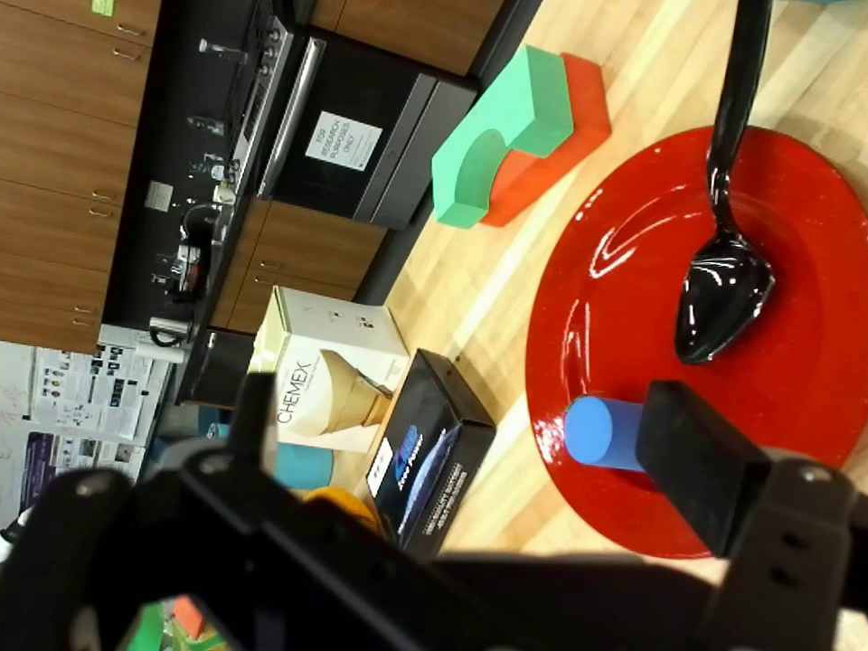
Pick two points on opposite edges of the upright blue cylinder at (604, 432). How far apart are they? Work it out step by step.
True size ≈ 3.8 cm
Edge pixels: (600, 467), (609, 399)
Apparent size = √((609 − 600)² + (467 − 399)²) = 69 px
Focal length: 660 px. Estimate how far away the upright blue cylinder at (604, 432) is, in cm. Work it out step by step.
Depth = focal length × true size / apparent size = 660 × 3.8 / 69 = 36.3 cm
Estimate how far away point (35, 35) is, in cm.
268.6
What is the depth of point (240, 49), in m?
3.049
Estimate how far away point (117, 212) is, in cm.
330.1
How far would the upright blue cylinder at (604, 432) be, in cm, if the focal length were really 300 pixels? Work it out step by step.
Depth = focal length × true size / apparent size = 300 × 3.8 / 69 = 16.5 cm
